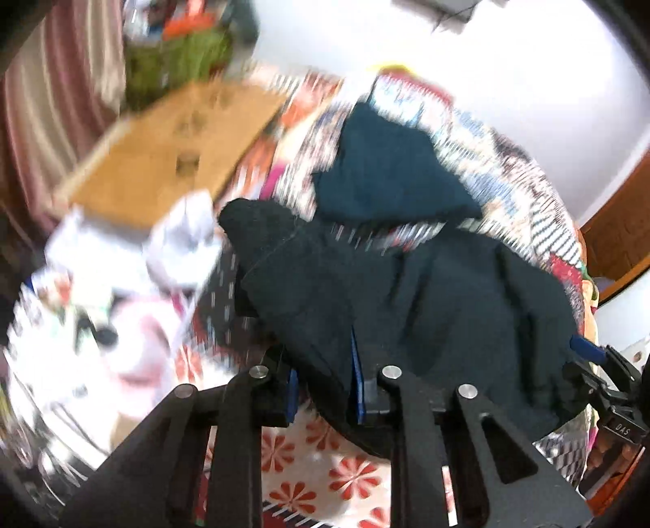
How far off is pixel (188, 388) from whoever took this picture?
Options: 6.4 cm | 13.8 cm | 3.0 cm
6.4 cm
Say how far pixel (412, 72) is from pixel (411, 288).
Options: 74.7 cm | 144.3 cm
144.3 cm
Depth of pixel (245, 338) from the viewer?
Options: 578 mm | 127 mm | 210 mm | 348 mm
210 mm
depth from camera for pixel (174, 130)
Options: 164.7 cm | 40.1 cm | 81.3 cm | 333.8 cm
40.1 cm
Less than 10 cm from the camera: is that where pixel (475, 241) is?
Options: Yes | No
No
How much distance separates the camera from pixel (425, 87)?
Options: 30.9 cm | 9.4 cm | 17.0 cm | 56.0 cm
56.0 cm
